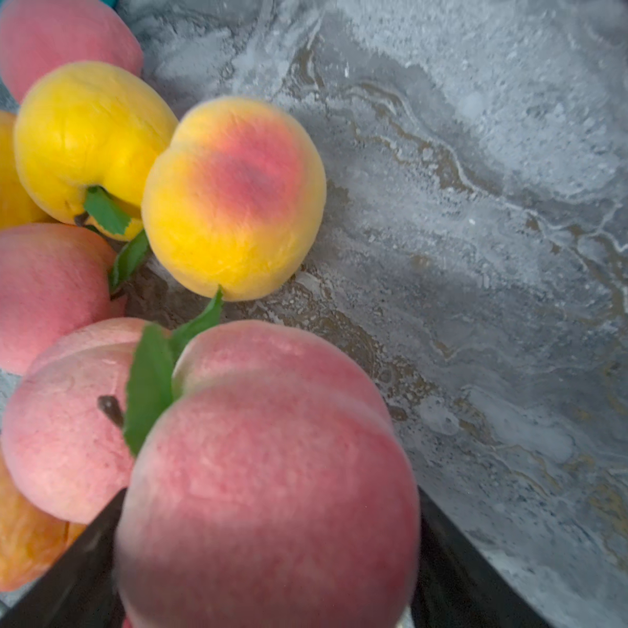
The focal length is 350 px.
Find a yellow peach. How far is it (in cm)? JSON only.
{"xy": [232, 205], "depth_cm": 12.1}
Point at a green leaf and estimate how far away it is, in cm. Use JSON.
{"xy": [131, 256], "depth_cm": 18.5}
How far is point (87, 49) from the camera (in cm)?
19.0
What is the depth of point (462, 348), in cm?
15.4
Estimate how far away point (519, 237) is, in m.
0.153
